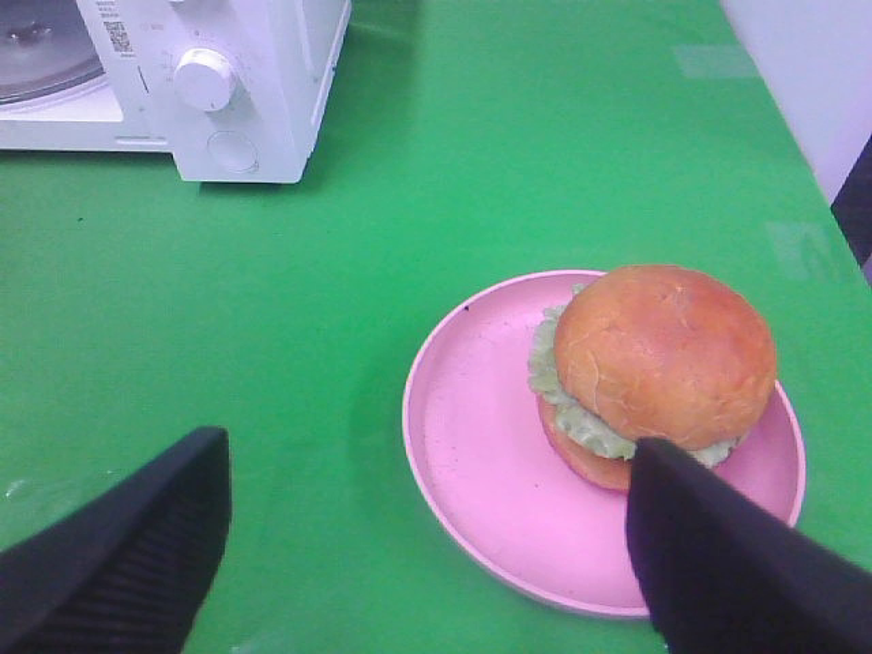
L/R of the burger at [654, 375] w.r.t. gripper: right
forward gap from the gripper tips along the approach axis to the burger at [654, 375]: 17.4 cm
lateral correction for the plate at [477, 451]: right 2.2 cm
